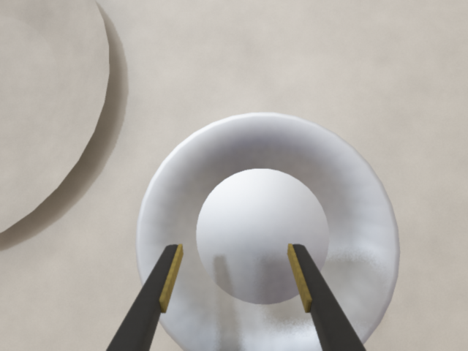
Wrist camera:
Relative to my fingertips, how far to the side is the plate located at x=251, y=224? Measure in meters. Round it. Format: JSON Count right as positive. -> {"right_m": 0.01}
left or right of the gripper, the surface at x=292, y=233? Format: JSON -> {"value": "right"}
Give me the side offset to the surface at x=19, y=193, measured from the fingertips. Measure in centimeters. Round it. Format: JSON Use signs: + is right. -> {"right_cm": -15}
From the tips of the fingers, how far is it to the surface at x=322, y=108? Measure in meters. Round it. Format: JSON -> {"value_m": 0.13}
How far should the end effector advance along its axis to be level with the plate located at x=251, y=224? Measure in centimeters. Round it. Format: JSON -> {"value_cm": 5}
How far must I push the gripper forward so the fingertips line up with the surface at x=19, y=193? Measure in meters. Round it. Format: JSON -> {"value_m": 0.06}
